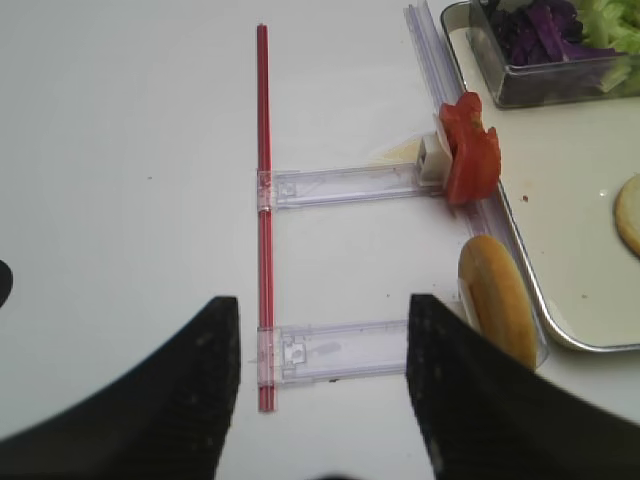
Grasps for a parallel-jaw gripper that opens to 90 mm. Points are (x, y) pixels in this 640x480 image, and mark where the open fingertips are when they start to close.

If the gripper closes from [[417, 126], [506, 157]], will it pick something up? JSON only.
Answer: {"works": true}

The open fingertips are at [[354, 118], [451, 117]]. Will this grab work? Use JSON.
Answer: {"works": false, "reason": "finger_hits_object"}

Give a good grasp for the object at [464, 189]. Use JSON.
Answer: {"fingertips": [[397, 144], [508, 145]]}

